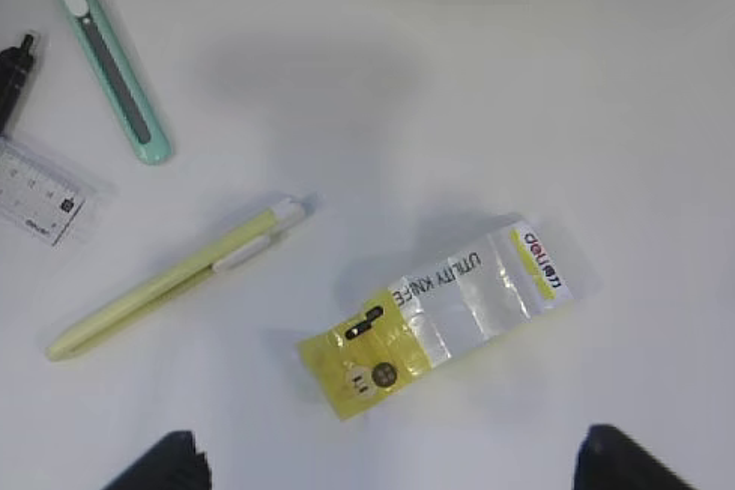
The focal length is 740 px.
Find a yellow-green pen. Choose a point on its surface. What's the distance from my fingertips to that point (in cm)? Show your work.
Where the fingertips would meet: at (384, 450), depth: about 12.1 cm
Yellow-green pen: at (253, 236), depth: about 32.4 cm
Forward = object depth - fingertip depth = 32.4 - 12.1 = 20.3 cm
Right of the fingertips: about -6.0 cm
Down from the fingertips: about -5.2 cm
Straight-line distance = sqrt(forward^2 + right^2 + down^2) = sqrt(20.3^2 + (-6.0)^2 + (-5.2)^2) = 21.8 cm
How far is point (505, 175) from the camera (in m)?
0.336
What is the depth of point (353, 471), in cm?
32.1
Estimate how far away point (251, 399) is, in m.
0.327
